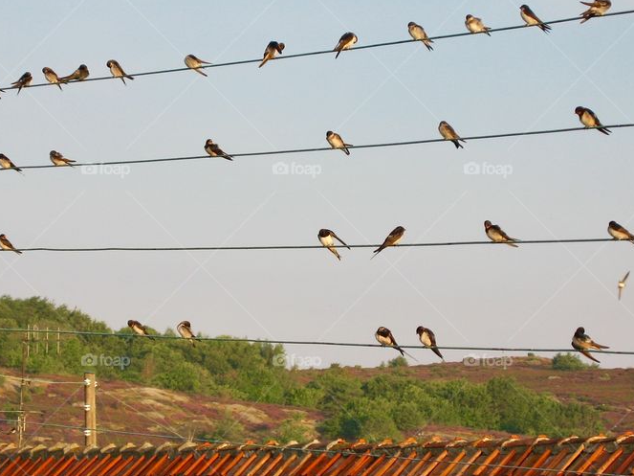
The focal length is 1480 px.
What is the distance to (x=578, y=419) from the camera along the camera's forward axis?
7877 centimetres

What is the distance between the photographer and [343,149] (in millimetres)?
15014

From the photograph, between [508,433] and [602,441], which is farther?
[508,433]

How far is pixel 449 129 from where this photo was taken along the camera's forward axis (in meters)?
18.4

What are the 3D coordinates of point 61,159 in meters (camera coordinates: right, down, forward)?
(-4.02, -1.23, 23.11)

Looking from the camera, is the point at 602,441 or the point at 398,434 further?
the point at 398,434

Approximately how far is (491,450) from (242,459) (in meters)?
3.72

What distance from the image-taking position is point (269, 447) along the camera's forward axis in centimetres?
1971

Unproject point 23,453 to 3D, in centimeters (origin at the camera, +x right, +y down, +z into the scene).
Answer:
(-441, 323, 2207)

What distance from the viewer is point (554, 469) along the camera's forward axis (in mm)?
16594

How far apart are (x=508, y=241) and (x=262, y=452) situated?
7.34 m

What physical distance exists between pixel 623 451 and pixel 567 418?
64256 mm

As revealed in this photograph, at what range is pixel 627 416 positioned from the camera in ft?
263

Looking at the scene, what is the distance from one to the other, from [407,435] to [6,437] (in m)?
21.4

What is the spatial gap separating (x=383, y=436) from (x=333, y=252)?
202 ft

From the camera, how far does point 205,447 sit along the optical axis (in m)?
20.4

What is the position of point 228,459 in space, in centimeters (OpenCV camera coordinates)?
(-120, 298, 1989)

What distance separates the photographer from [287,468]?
19.1 meters

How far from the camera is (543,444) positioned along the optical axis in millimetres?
17343

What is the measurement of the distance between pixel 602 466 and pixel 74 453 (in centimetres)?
841
